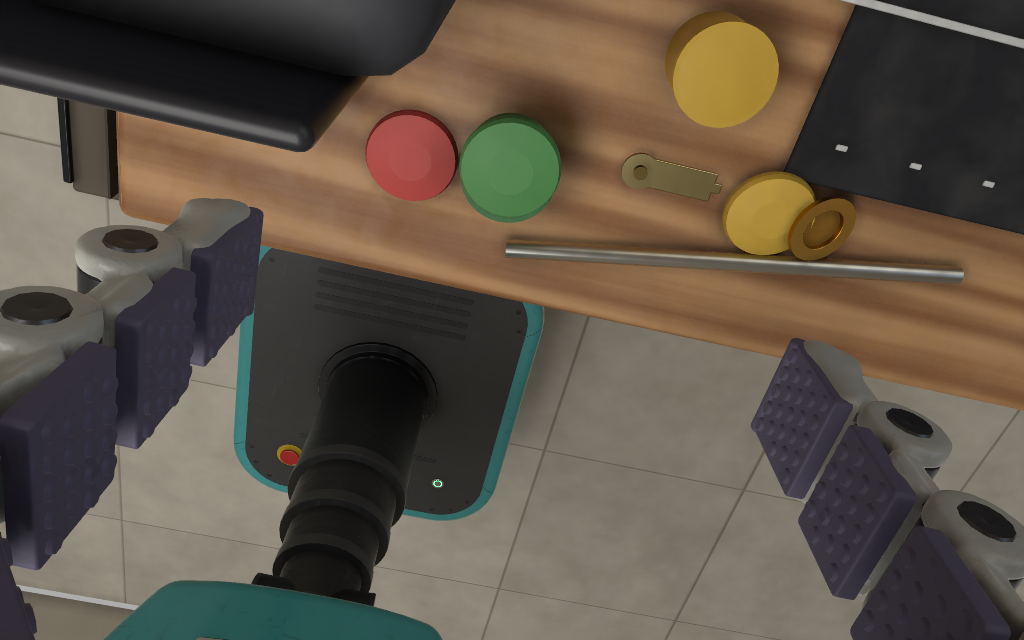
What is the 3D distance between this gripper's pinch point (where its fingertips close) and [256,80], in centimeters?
19.8

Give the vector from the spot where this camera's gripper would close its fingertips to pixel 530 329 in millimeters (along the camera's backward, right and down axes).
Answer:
(-1060, 27, 12)

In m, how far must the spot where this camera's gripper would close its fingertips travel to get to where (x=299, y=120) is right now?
0.158

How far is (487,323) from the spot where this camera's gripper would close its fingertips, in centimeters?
105.7

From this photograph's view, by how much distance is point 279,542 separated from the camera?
1.813m

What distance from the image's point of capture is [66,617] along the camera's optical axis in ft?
6.225

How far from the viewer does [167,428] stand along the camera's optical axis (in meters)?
1.645

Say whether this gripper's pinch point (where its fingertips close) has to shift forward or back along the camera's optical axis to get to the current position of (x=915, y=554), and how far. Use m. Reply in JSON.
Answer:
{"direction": "back", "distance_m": 0.045}

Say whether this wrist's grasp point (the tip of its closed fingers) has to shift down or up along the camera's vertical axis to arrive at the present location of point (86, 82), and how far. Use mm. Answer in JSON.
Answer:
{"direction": "up", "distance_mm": 83}

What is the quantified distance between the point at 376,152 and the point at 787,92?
28.4 centimetres

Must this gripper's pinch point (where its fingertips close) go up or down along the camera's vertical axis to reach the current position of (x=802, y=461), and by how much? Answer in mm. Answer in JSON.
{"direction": "down", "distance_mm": 23}

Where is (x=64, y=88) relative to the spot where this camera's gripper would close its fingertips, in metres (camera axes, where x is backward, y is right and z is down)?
(-0.110, -0.153, -0.081)

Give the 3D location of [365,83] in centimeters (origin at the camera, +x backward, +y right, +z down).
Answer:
(-52.4, -10.0, -16.1)

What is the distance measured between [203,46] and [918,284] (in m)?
0.524

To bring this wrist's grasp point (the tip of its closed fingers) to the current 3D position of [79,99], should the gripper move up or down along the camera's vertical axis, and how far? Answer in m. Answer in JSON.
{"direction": "up", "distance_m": 0.078}

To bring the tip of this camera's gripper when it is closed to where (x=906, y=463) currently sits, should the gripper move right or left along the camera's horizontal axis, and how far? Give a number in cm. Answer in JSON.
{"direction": "right", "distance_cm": 5.9}

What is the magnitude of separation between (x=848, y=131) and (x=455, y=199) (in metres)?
0.277

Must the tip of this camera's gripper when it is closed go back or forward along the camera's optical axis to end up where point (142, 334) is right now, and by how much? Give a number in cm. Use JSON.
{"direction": "back", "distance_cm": 4.6}

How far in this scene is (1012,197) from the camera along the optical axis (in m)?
0.544

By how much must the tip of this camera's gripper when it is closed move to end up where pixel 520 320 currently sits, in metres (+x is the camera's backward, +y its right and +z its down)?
(-1.051, 0.011, -0.002)
